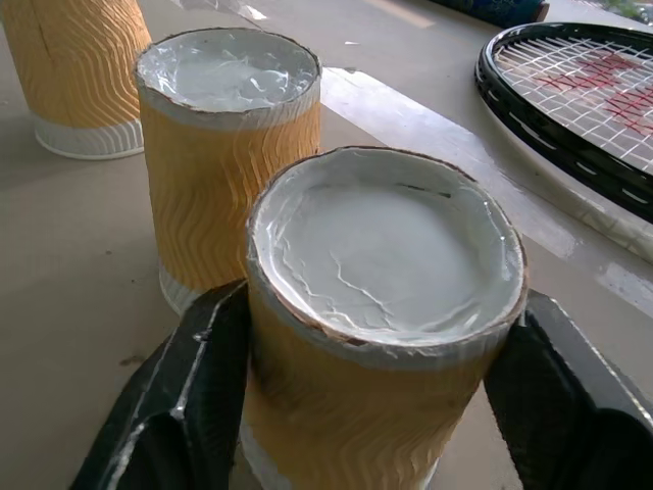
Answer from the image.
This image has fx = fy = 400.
Input: With point column 118, row 251 as zero, what's the depth of point column 333, row 19 in mm?
Output: 185
Input: Which is closer to where the photo was taken from, point column 141, row 379 or point column 205, row 93?
Output: point column 141, row 379
Input: Determine whether point column 484, row 299 or point column 640, row 175 is closer to the camera.
Output: point column 484, row 299
Input: What's the distance between point column 118, row 251 and point column 205, row 93 in mm?
Output: 99
Input: What depth does the camera see point column 372, row 349 at in mm?
Output: 63
